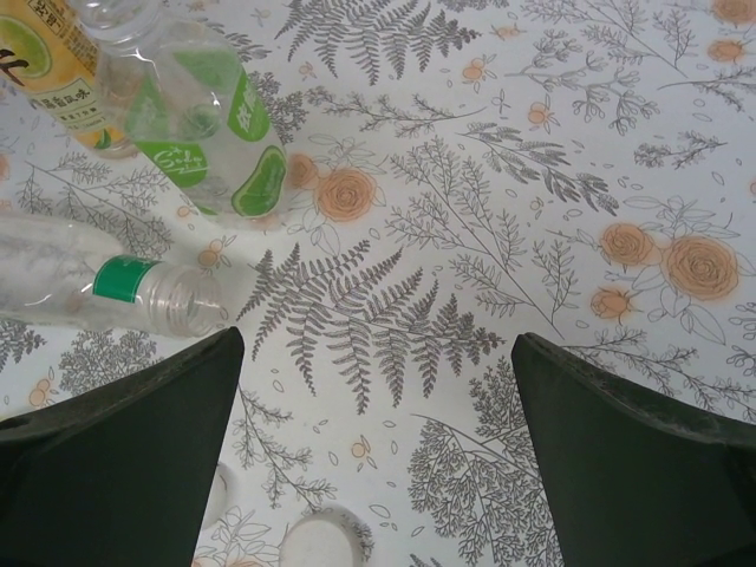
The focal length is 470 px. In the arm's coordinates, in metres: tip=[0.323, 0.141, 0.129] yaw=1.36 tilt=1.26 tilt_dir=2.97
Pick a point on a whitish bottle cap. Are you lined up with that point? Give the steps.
Whitish bottle cap: at (319, 542)
Where the gripper would land if lowered vertically: (404, 397)
Gap right in the image ~ -0.042 m
Gap up in the image ~ -0.071 m
Image right, in the arm's axes = (cos(yaw), sin(yaw)) = (cos(1.36), sin(1.36)) = (0.209, 0.978)
Image up, in the arm's axes = (-sin(yaw), cos(yaw)) = (-0.978, 0.209)
Move = gap right * image right + gap up * image up = -0.042 * (0.209, 0.978) + (-0.071) * (-0.978, 0.209) = (0.061, -0.056) m
New position = tip + move = (0.323, 0.141) + (0.061, -0.056) = (0.384, 0.085) m
Distance to move = sqrt(0.061**2 + (-0.056)**2) = 0.083 m
Lined up (within 0.02 m)? 0.083 >= 0.02, so no
